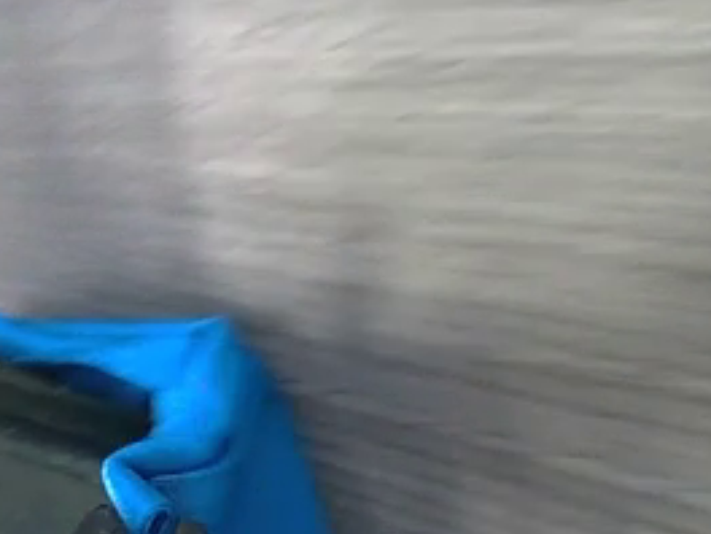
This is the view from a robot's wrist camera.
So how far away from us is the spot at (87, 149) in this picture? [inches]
around 7.8in
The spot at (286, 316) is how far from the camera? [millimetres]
around 175mm
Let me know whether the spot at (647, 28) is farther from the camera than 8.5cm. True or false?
true
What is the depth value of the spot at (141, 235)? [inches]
around 7.6in
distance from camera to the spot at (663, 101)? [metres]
around 0.132m
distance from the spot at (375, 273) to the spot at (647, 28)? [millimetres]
around 51mm
